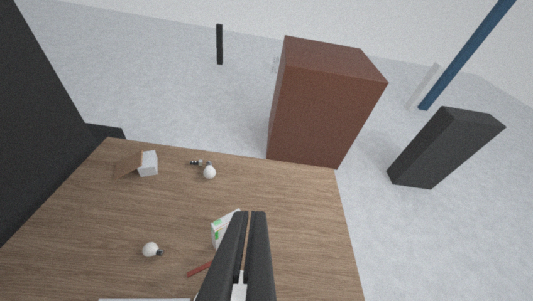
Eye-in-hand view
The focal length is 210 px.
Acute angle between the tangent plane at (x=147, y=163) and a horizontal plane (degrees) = 1
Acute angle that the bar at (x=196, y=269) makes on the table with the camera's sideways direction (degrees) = 29
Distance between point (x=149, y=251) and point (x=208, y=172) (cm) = 21.6
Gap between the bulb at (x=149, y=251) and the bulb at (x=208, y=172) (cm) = 19.0
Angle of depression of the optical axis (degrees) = 44
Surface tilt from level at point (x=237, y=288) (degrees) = 26
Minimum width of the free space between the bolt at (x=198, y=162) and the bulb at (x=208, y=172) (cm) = 1.1
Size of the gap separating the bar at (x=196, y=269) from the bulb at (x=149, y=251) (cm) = 6.0
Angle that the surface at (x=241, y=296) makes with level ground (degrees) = 1
